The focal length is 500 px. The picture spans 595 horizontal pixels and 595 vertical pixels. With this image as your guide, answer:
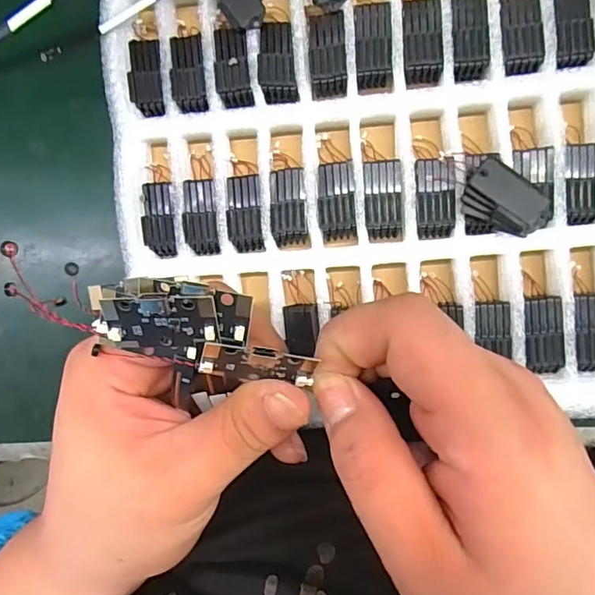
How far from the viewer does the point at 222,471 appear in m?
0.161

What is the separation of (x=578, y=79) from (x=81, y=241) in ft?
1.022

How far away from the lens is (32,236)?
33.6 centimetres

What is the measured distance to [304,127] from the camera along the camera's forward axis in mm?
268

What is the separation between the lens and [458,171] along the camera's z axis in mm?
264

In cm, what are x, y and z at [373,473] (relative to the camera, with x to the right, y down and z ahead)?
(2.2, 5.1, 14.5)

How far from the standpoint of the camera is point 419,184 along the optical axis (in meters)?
0.265

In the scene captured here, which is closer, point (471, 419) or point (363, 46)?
point (471, 419)

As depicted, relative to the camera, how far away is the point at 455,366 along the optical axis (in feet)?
0.447

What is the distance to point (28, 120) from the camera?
33.7 centimetres

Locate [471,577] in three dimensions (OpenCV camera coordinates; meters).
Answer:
(0.047, 0.076, 0.137)

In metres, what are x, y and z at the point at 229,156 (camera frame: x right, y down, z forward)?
(-0.039, -0.080, 0.278)

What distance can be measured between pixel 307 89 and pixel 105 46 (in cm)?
11.5

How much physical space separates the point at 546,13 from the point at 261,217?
0.176 m

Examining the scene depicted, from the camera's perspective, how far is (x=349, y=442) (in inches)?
5.84

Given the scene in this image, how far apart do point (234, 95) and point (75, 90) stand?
139 mm

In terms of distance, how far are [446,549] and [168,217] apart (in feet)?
0.682

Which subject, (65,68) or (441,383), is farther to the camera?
(65,68)

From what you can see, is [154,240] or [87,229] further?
[87,229]

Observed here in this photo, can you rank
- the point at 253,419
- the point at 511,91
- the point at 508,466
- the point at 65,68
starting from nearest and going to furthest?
1. the point at 508,466
2. the point at 253,419
3. the point at 511,91
4. the point at 65,68

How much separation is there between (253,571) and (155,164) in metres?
0.220

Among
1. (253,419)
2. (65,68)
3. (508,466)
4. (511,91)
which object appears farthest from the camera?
(65,68)

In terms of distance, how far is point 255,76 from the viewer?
26.7 centimetres
